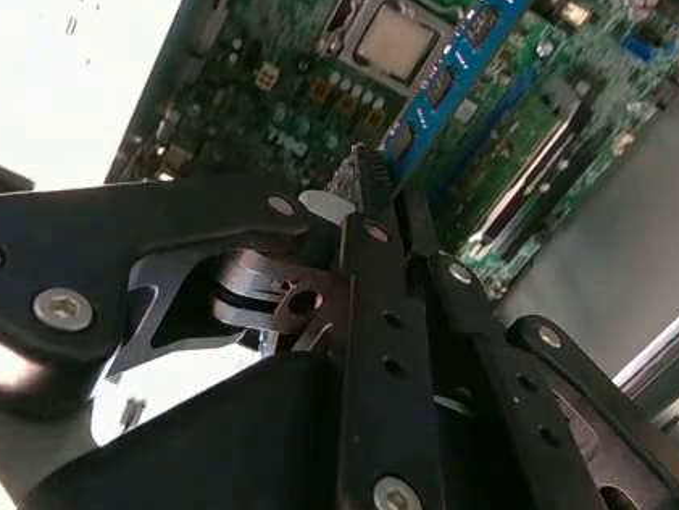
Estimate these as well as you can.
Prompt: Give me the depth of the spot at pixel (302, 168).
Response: roughly 394 mm

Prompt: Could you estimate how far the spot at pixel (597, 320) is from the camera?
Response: roughly 352 mm

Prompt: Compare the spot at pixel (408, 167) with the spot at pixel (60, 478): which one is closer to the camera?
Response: the spot at pixel (60, 478)

